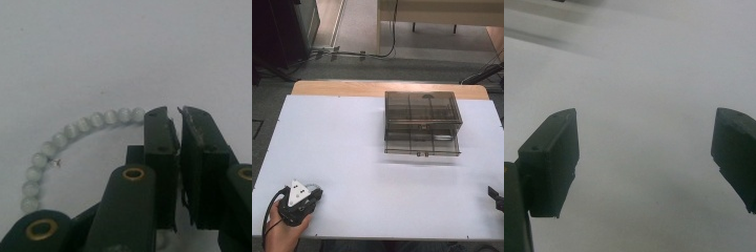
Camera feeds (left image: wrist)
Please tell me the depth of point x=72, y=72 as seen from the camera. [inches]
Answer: 5.4 in.
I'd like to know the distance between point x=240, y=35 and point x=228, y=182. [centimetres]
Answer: 9.7 cm.
